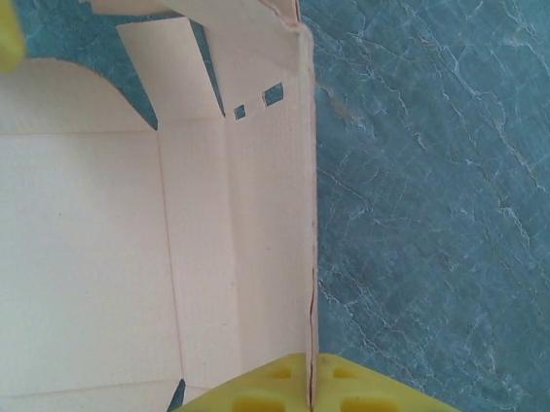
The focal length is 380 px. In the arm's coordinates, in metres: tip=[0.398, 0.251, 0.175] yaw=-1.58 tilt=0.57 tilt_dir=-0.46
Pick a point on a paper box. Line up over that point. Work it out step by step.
Paper box: pixel (159, 248)
Spot straight below the gripper: (258, 308)
Gap right in the image ≈ -0.051 m
Gap up in the image ≈ 0.032 m
Image right, in the arm's axes = (cos(yaw), sin(yaw)) = (cos(-1.58), sin(-1.58)) = (-0.009, -1.000)
Image up, in the arm's axes = (-sin(yaw), cos(yaw)) = (1.000, -0.009)
Move = gap right × image right + gap up × image up = -0.051 × (-0.009, -1.000) + 0.032 × (1.000, -0.009) = (0.032, 0.051) m
New position = tip + move = (0.398, 0.251) + (0.032, 0.051) = (0.430, 0.302) m
Distance to move = √(0.032² + 0.051²) = 0.060 m
Lined up to begin with (within 0.02 m)? 0.060 ≥ 0.02, so no
